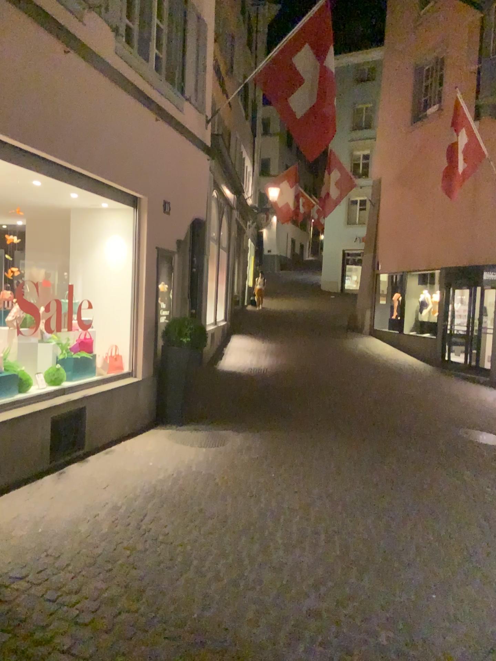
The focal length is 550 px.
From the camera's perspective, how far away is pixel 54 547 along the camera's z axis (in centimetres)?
338

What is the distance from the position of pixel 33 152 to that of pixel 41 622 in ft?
10.9

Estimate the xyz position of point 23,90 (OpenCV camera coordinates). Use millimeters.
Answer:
(-1699, -1769, 4176)

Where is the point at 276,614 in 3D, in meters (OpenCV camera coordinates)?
(0.16, 1.59, 2.99)

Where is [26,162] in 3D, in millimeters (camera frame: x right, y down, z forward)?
(-1726, -1254, 4293)

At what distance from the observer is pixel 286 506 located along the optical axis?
4574 mm

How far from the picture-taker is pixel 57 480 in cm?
446

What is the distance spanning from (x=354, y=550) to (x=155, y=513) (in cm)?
148

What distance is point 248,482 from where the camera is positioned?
5.00 metres

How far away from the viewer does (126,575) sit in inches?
124

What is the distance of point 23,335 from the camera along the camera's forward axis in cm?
471

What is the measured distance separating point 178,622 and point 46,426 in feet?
7.94

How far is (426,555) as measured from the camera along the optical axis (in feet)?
13.5

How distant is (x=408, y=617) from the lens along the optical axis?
3217 mm

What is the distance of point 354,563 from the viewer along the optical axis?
3773 mm
